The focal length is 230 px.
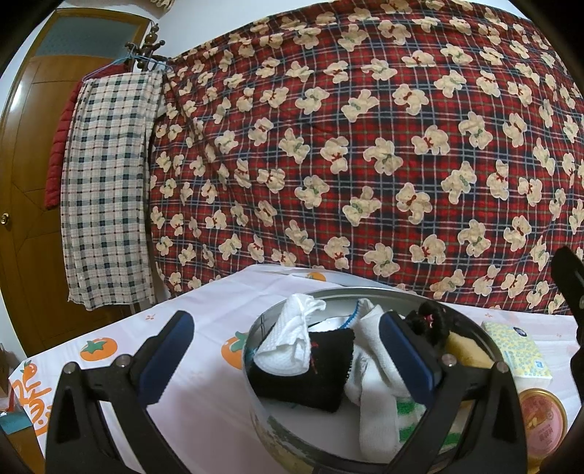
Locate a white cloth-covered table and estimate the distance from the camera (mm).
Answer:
[204, 383], 198 mm

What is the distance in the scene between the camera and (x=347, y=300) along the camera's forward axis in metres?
0.303

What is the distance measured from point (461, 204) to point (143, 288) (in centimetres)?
103.0

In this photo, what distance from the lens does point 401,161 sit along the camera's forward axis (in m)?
0.346

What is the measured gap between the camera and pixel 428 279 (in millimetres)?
380

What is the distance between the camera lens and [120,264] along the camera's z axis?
689 millimetres

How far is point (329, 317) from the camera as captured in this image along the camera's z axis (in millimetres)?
304

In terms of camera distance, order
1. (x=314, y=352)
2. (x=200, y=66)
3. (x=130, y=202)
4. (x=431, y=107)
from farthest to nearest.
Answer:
(x=130, y=202)
(x=200, y=66)
(x=431, y=107)
(x=314, y=352)

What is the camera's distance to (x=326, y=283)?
485 mm

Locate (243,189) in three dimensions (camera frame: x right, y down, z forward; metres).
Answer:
(-0.108, -0.155, 0.551)

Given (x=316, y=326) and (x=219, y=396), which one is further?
(x=316, y=326)

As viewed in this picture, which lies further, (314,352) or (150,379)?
(314,352)

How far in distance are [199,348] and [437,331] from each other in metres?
0.284

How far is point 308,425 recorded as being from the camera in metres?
0.148

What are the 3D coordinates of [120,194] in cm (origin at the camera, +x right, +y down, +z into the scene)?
(-61.0, -20.3, 64.6)

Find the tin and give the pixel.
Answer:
[258, 414]

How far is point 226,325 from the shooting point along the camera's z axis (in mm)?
317

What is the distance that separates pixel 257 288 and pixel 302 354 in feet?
0.988

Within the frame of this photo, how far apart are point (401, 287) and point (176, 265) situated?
2.346 ft
